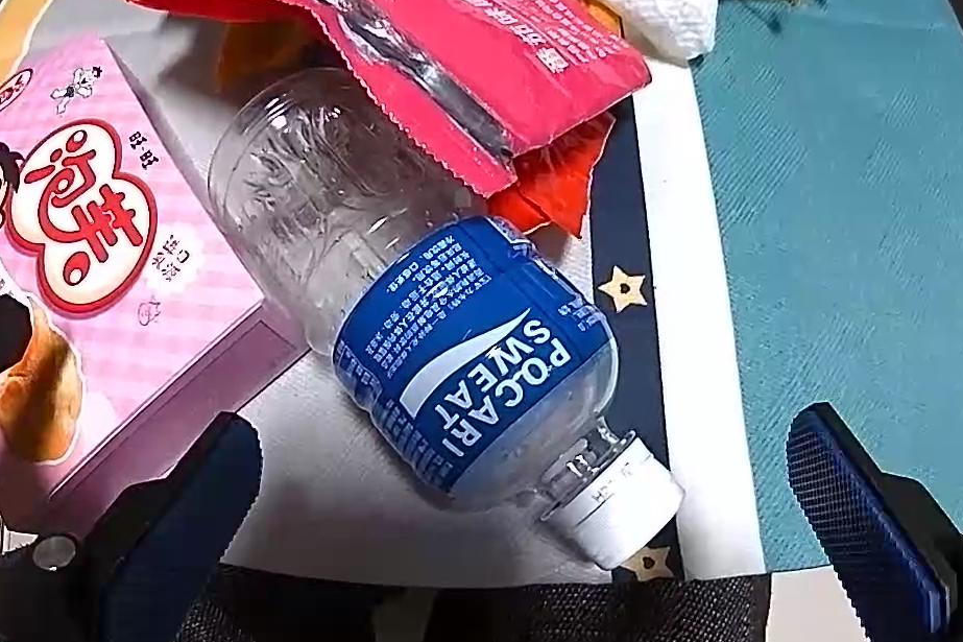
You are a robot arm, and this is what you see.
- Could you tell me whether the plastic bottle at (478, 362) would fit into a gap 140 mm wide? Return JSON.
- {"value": true}
